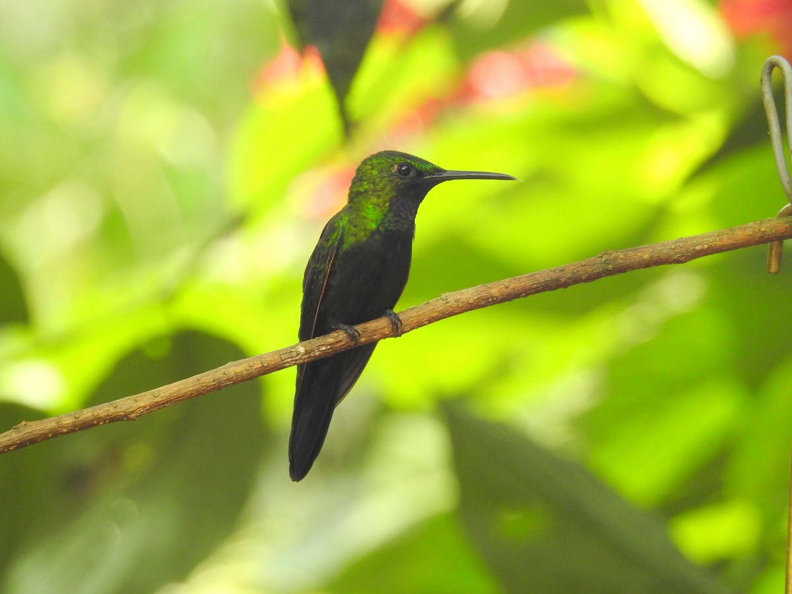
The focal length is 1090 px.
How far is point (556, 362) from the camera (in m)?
0.377
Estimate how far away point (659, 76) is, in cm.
37.8
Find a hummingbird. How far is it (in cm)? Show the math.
Pixel: (358, 284)
Edge pixels: (289, 474), (408, 155)
Span in the image = sqrt((408 - 289)^2 + (474 - 155)^2) = 340 px
Actual span ≈ 8.8 cm
Distance = focal length * actual span / span in the image = 1090 * 8.8 / 340 = 28.2 cm
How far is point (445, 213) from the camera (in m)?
0.371
